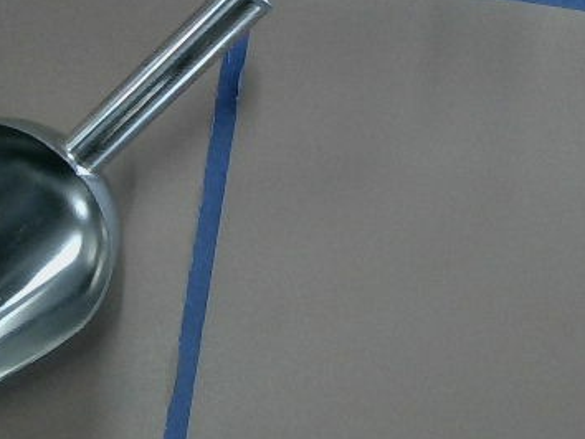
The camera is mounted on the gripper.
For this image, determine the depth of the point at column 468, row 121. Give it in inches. Maybe 13.3 in.
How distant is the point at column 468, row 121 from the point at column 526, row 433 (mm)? Just about 145 mm.
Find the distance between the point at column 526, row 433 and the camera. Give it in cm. 36.5 cm from the camera.
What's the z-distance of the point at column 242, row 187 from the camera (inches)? Estimated at 13.2 in.
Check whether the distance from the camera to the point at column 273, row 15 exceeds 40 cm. no
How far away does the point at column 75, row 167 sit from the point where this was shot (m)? Close to 0.279 m.
